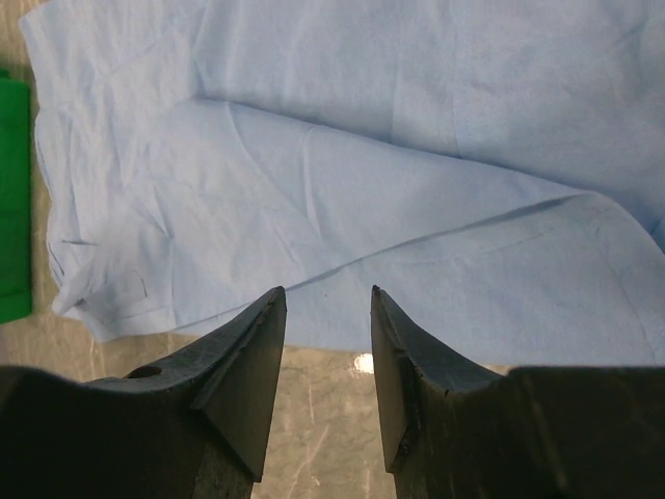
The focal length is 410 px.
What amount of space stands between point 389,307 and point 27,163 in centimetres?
62.9

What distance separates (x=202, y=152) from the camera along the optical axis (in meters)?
0.334

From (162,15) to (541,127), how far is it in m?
0.327

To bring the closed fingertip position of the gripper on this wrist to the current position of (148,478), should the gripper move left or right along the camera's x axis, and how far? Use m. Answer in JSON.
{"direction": "left", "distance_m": 0.020}

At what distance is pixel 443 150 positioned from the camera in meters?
0.221

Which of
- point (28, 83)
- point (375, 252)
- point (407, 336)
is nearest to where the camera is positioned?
point (407, 336)

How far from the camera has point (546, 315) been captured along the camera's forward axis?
0.645ft

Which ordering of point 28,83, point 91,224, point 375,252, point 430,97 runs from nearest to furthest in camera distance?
1. point 430,97
2. point 375,252
3. point 91,224
4. point 28,83

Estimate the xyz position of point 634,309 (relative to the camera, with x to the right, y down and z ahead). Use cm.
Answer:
(12.7, 2.7, 17.5)

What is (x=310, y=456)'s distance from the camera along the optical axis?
31.1 centimetres

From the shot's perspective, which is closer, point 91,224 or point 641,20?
point 641,20

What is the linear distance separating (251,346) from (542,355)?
0.161 metres

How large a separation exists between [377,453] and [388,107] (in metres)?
0.223

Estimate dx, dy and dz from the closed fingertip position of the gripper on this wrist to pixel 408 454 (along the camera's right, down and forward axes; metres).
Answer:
(0.016, 0.015, -0.084)

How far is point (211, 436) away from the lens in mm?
69

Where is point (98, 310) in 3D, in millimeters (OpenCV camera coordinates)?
(-286, 74, 477)

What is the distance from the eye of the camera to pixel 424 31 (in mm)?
221

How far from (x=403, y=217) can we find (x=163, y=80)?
10.38 inches

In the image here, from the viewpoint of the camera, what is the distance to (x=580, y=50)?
182 millimetres

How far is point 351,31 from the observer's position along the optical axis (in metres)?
0.246

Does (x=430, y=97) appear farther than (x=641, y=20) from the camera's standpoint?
Yes

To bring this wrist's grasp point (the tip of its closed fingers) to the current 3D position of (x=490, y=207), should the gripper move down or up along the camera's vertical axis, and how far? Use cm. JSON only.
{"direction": "up", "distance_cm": 3.9}

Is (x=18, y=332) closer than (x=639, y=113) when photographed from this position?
No

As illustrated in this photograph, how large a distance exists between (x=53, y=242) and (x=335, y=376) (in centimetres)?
46.5

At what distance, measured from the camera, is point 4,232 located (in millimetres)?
552

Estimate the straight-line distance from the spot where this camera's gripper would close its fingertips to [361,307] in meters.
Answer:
0.115

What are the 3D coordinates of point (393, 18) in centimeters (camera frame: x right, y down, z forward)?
(3.0, -13.0, 23.0)
